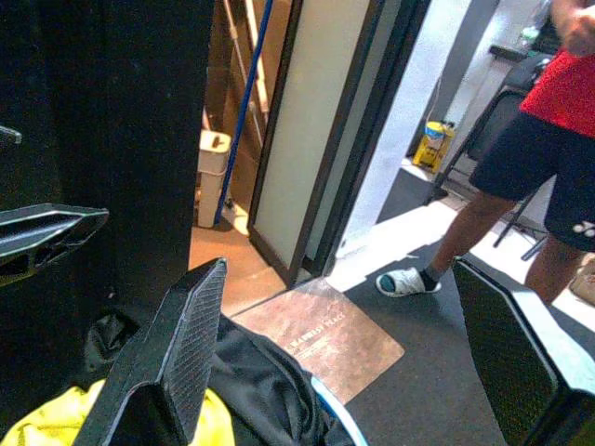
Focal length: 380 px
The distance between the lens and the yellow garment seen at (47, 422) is 0.267 metres.
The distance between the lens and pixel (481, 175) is 1.067 metres.
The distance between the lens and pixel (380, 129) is 1.024 metres.
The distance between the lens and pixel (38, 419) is 0.268 metres.
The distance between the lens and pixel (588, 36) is 0.776 metres.
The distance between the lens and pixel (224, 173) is 1.302 metres.
